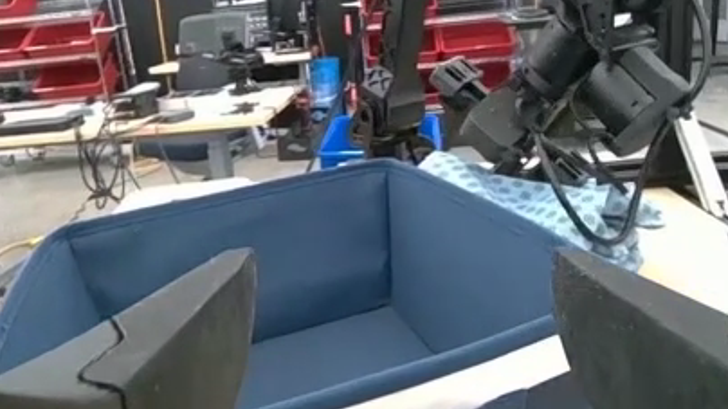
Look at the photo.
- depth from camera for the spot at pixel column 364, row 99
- 728 mm
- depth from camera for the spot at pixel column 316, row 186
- 487 mm
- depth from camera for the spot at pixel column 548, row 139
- 534 mm
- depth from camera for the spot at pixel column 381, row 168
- 493 mm
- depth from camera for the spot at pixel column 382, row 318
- 516 mm
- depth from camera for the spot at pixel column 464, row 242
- 393 mm
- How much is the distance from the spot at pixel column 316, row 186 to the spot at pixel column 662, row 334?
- 421 mm
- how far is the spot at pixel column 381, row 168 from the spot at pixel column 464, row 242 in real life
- 126 mm
